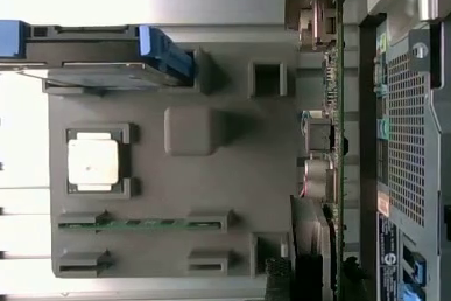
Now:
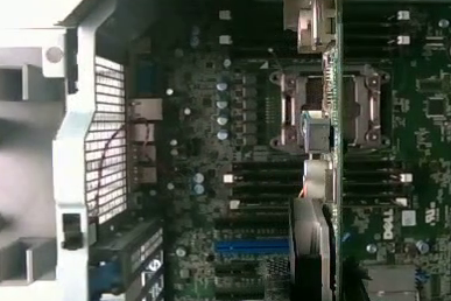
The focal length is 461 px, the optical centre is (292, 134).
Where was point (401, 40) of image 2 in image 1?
out of view
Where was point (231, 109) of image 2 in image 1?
out of view
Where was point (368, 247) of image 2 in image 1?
out of view
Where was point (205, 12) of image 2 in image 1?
hidden
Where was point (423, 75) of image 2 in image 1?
out of view
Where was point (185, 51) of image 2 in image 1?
hidden
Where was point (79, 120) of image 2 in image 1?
out of view
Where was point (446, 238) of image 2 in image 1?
out of view
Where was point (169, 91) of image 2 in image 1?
hidden
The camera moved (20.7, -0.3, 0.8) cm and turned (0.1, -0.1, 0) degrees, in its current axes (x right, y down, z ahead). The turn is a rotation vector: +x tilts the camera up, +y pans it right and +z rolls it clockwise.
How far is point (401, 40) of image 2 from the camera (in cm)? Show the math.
Same point in image 1: out of view, so can't triangulate
Depth: about 37.8 cm
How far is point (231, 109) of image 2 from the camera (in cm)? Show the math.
Same point in image 1: out of view, so can't triangulate
Depth: about 39.3 cm
